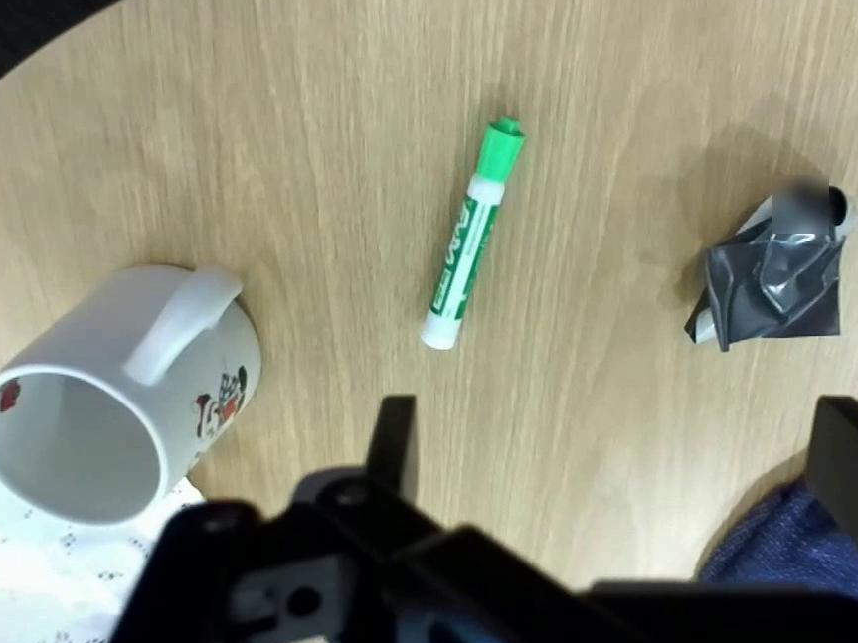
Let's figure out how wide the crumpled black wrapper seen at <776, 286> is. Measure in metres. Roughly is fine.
0.06 metres.

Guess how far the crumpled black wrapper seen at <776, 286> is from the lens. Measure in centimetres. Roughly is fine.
33 centimetres.

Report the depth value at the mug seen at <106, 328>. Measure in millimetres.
315 millimetres.

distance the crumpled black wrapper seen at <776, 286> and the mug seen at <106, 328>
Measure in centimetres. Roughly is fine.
29 centimetres.

